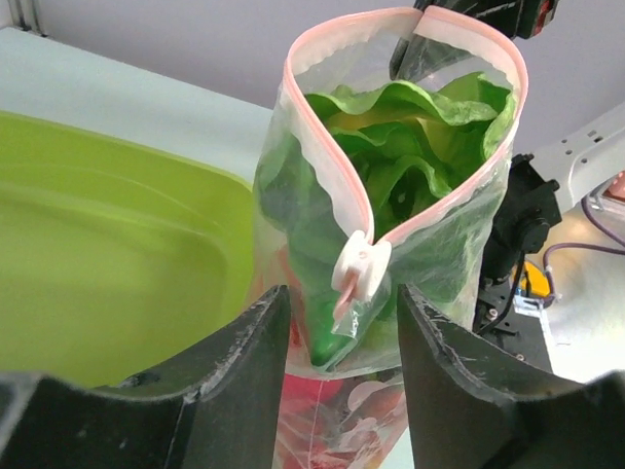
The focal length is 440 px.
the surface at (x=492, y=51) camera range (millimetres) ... 184
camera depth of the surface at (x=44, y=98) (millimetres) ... 612
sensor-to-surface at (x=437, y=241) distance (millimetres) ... 140
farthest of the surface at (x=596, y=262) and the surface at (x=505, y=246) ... surface at (x=596, y=262)
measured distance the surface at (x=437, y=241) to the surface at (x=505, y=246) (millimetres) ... 384
